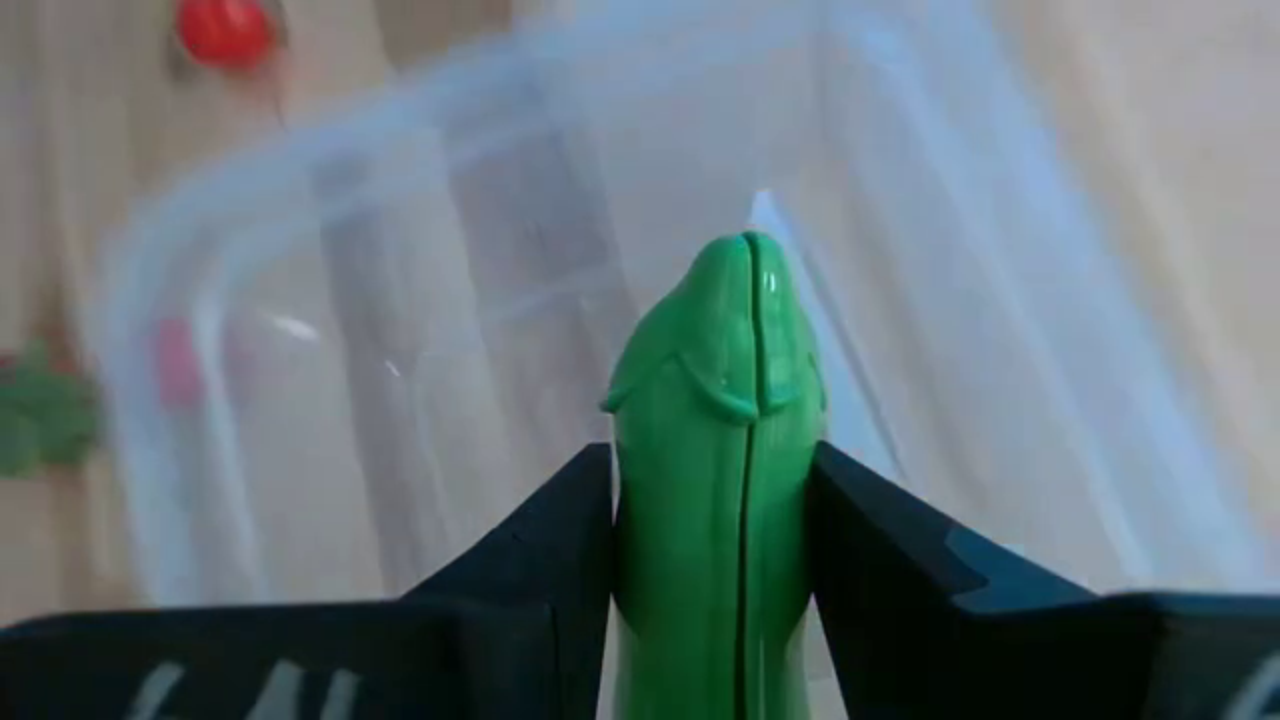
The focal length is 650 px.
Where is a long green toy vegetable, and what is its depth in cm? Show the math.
Pixel: (715, 423)
Endpoints: (619, 476), (809, 476)
Size in the image = 809 − 619 = 190 px
Real size ≈ 2.7 cm
Depth = focal length × real size / size in the image = 650 × 2.7 / 190 = 9.2 cm
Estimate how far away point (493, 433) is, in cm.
17.6
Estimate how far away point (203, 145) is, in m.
0.20
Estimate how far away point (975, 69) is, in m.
0.17
